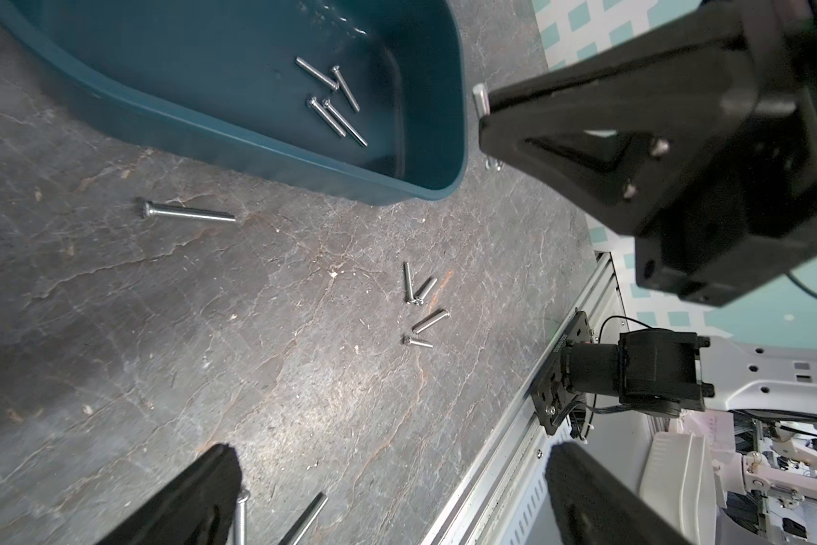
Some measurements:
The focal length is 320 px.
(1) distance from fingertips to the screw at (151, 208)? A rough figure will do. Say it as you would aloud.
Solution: One hundred fifty-eight millimetres
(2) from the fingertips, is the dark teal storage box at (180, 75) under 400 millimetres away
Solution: Yes
